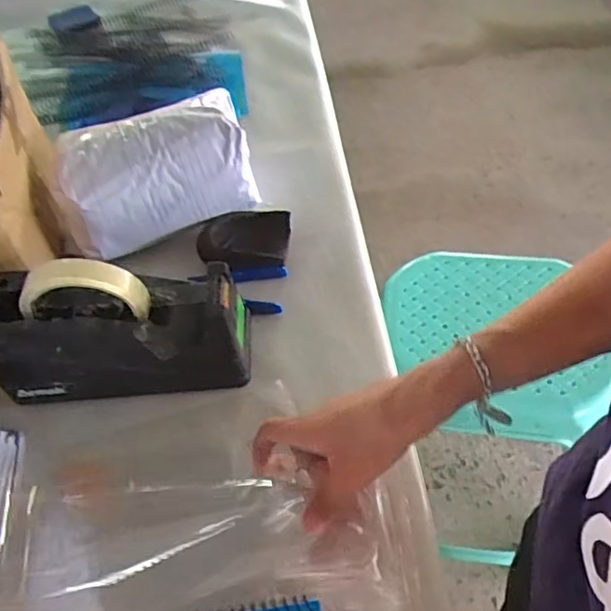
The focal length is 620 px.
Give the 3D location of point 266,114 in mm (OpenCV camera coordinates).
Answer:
(-46, -228, 733)

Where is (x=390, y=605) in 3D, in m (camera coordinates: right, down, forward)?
(0.057, 0.200, 0.410)

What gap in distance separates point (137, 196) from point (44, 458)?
0.775 ft

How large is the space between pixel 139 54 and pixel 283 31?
20.2cm

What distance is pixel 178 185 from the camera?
1.842 feet

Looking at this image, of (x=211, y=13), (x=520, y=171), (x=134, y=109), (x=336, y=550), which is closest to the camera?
(x=336, y=550)

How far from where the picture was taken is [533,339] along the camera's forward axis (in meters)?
0.363

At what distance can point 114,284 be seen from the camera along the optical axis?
0.453 meters

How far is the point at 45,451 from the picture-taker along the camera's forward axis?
492 mm

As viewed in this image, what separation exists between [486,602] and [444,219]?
945 millimetres

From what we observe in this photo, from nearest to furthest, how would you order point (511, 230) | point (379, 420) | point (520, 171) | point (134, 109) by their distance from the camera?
point (379, 420) < point (134, 109) < point (511, 230) < point (520, 171)

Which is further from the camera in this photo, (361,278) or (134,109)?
(134,109)

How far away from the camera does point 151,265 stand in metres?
0.616

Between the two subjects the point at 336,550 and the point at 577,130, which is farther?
the point at 577,130

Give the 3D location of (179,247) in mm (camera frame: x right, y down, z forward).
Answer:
(-126, -58, 617)

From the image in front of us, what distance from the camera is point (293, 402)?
1.666 feet

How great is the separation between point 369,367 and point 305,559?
0.165m

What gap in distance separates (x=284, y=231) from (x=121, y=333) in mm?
200

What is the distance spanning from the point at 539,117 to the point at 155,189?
1.617 metres

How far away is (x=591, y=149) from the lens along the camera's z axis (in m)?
1.643

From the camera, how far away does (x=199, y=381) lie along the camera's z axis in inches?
19.90

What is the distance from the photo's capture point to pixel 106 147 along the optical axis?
1.805ft
